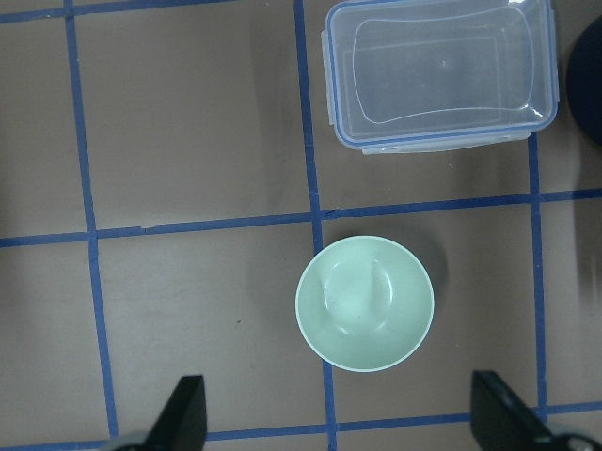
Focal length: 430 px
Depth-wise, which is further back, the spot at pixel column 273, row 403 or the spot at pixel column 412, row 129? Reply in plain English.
The spot at pixel column 273, row 403 is the farther one.
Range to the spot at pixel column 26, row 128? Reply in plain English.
I'd estimate 46.8 centimeters.
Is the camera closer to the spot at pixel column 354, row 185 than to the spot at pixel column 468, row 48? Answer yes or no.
No.
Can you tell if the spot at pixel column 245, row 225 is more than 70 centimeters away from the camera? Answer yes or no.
No.
